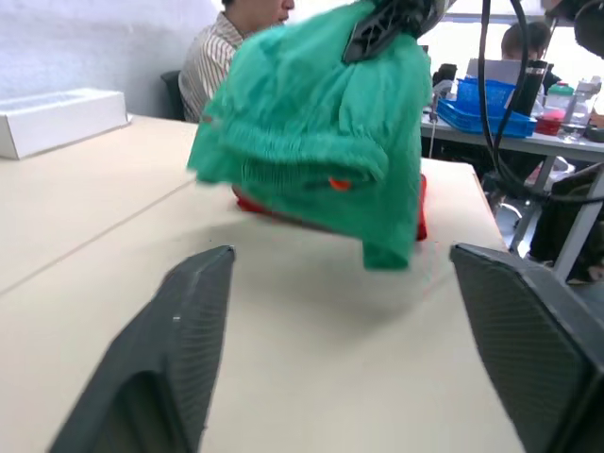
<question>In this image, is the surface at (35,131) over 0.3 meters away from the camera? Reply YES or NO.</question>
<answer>YES</answer>
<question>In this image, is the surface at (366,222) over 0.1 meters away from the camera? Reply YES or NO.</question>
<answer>YES</answer>
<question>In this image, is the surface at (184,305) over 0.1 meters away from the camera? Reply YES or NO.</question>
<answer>NO</answer>
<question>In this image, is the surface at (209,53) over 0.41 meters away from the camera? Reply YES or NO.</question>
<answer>YES</answer>
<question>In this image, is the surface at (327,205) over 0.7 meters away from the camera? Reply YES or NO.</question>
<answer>NO</answer>
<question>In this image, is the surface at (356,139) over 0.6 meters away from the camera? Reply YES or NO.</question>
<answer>NO</answer>
